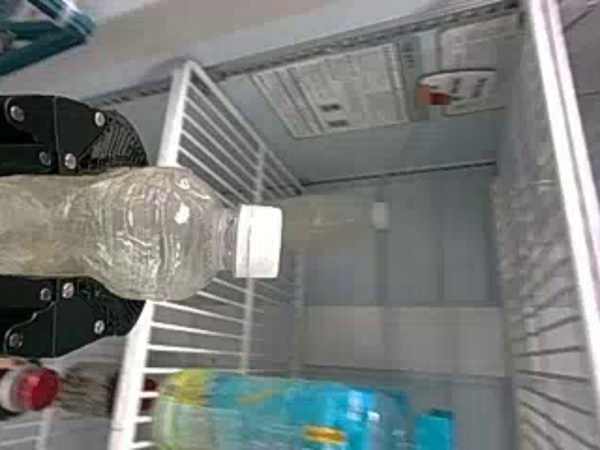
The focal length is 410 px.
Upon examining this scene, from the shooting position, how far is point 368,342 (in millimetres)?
562

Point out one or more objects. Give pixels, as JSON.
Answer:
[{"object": "clear bottle", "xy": [156, 229]}]

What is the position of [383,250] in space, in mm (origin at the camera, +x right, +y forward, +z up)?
(121, 606, -37)

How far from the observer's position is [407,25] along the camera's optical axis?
338mm

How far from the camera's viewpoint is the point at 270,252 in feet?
0.53

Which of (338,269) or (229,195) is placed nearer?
(229,195)

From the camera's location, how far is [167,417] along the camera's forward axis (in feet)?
0.94

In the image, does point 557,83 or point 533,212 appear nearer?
point 557,83

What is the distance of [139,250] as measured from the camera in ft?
0.46

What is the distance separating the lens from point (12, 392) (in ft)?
1.20

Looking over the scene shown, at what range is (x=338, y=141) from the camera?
52.4 cm

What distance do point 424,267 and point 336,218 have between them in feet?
0.64

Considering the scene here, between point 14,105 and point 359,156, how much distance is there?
0.48 meters

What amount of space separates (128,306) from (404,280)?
0.47 meters

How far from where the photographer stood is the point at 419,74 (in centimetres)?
39.6

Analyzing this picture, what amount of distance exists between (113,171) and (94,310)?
0.05 metres

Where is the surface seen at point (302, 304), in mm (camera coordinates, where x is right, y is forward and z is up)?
(3, 608, -119)

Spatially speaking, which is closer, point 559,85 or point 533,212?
point 559,85
